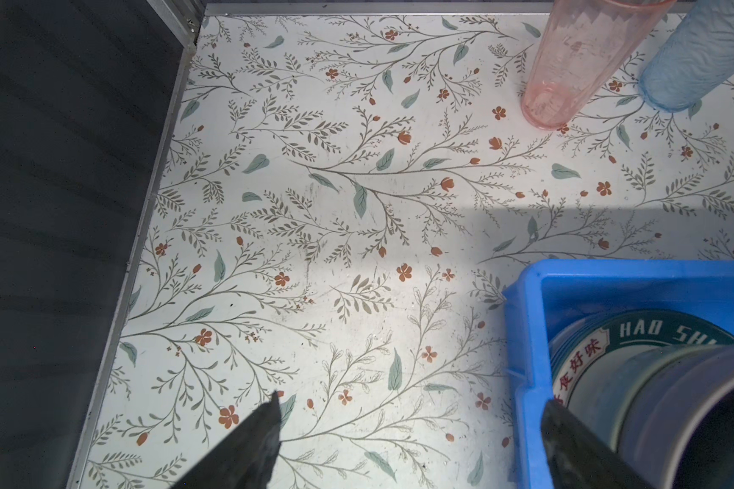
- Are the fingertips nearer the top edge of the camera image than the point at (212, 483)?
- Yes.
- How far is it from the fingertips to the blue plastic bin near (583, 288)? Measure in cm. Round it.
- Looks like 19 cm.
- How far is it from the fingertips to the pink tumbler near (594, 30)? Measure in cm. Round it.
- Looks like 29 cm.
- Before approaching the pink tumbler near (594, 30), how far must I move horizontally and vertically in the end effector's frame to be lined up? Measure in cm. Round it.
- Go 15 cm right and 13 cm up.
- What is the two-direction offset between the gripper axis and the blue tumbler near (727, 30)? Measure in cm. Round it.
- It's 29 cm right and 14 cm up.
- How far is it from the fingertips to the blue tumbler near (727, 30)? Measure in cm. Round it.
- Looks like 40 cm.
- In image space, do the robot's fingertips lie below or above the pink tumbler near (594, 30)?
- The robot's fingertips appear below the pink tumbler near (594, 30) in the image.
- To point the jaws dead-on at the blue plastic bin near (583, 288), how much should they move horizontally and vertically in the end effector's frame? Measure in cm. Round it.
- Go 14 cm right and 3 cm down.
